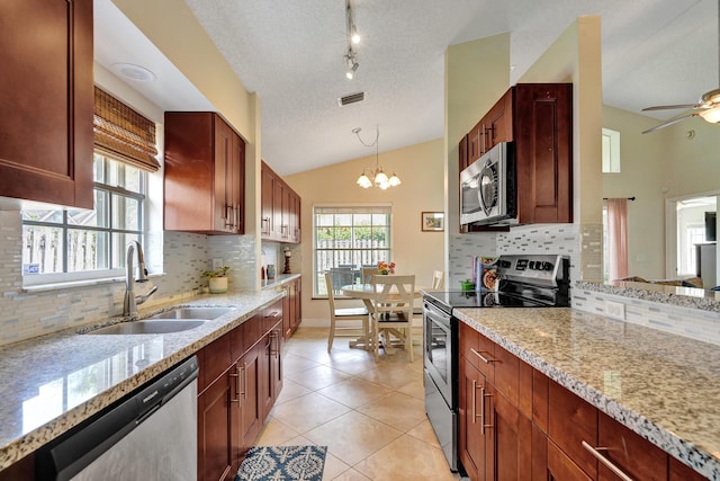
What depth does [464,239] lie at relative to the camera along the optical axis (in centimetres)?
281

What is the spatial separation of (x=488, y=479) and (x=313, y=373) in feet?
7.11

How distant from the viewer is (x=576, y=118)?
1.80 m

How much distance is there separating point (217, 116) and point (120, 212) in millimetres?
874

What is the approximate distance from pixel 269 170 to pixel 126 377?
9.72 feet

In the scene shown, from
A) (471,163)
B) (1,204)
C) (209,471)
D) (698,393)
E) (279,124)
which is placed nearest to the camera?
(698,393)

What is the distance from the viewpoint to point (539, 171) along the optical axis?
185cm

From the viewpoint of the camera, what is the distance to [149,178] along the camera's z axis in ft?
7.33

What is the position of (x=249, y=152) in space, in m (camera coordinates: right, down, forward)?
(-0.96, -0.76, 2.88)

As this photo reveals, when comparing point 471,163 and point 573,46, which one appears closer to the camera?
point 573,46

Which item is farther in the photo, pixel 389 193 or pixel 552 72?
pixel 389 193

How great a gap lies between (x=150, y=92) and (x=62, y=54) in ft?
3.52

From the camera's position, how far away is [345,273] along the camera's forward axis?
5586mm

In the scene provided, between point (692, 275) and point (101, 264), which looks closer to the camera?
point (101, 264)

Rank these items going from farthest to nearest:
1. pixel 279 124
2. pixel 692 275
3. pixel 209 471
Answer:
pixel 692 275 > pixel 279 124 > pixel 209 471

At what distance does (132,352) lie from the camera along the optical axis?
1114 mm

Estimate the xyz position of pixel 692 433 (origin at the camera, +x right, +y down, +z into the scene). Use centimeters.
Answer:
(57, 33, 57)

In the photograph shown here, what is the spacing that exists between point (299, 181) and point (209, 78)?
3.46 m

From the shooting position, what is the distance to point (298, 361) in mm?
3680

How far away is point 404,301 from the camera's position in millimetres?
3744

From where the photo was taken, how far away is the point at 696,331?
1145 mm

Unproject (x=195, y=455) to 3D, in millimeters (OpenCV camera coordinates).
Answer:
(-604, 787, 1212)

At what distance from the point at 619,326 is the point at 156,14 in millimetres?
2436
